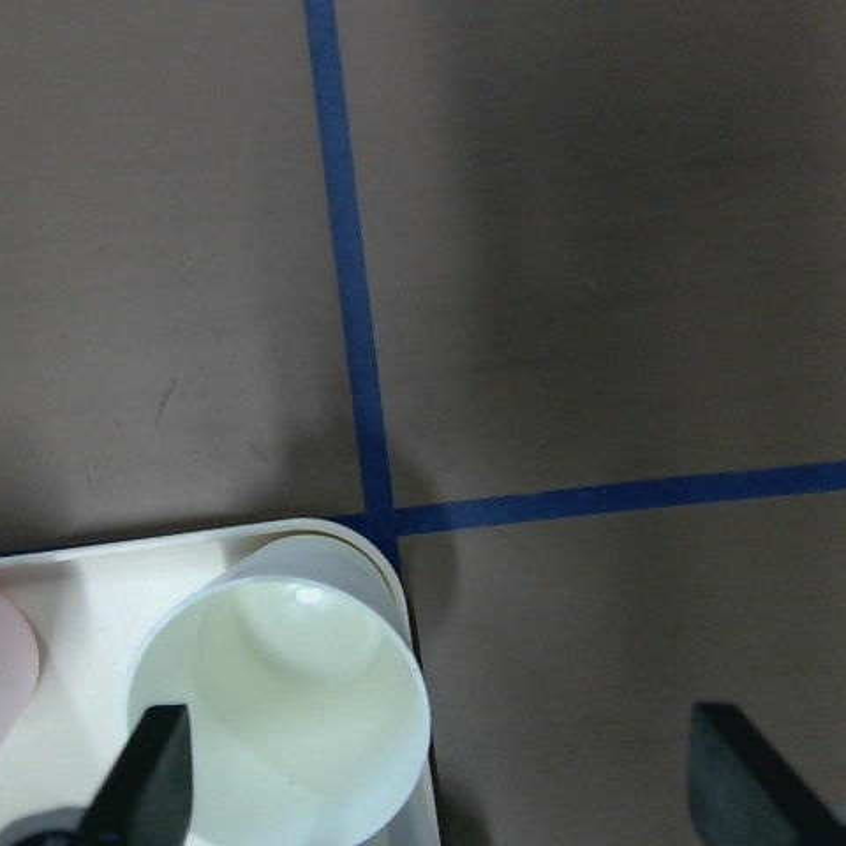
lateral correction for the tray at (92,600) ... Left
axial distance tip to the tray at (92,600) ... 11 centimetres
